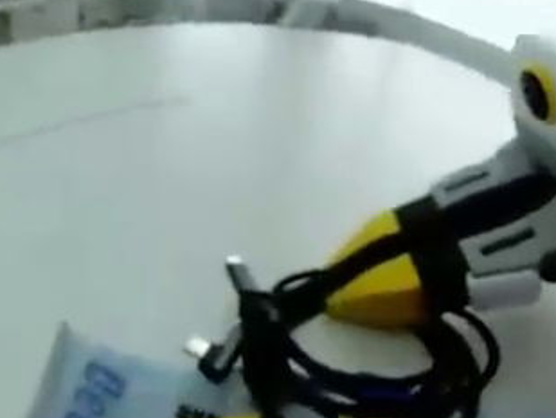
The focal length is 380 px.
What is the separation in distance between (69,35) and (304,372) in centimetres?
93.2

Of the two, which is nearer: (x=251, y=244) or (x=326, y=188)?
(x=251, y=244)

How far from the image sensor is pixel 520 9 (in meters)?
1.655

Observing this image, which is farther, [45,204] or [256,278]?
[45,204]

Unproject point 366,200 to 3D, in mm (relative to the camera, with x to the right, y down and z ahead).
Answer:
(65, -7, 278)

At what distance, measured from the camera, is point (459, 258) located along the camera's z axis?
0.481 ft

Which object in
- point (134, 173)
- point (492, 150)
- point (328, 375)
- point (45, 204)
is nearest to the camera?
point (328, 375)

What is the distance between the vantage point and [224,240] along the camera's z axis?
0.696ft

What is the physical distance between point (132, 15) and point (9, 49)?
2204 millimetres

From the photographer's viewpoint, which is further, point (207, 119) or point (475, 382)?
point (207, 119)

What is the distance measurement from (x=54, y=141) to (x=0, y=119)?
10.9 cm

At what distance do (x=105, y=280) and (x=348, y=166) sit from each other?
219mm

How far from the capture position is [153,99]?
38.8 centimetres

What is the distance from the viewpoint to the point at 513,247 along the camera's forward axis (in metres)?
0.137

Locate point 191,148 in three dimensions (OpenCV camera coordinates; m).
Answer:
(-0.070, -0.050, 0.302)

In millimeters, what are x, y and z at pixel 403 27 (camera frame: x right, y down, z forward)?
(804, -1217, 2231)

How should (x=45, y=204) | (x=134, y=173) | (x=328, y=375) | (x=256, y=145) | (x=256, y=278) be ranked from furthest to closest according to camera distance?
1. (x=256, y=145)
2. (x=134, y=173)
3. (x=45, y=204)
4. (x=256, y=278)
5. (x=328, y=375)

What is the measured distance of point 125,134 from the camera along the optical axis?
309 mm

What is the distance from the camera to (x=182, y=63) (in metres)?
0.543

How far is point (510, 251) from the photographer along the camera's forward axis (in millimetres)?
137

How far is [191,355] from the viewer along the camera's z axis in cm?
14.4

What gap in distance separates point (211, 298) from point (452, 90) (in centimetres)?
85.4

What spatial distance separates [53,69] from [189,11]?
6.984ft
